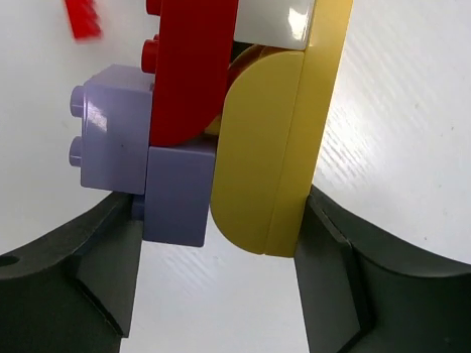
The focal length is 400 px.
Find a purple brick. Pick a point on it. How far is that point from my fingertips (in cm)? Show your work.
Where the fingertips would meet: pixel (216, 189), depth ≈ 14.9 cm
Purple brick: pixel (182, 169), depth ≈ 11.4 cm
Ahead = object depth − fingertip depth = 11.4 − 14.9 = -3.5 cm
Right of the fingertips ≈ -0.9 cm
Down from the fingertips ≈ -1.1 cm
Total distance = √(ahead² + right² + down²) = √((-3.5)² + (-0.9)² + (-1.1)²) = 3.8 cm
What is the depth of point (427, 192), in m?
0.232
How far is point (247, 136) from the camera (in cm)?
11.1
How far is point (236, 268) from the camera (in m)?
0.246
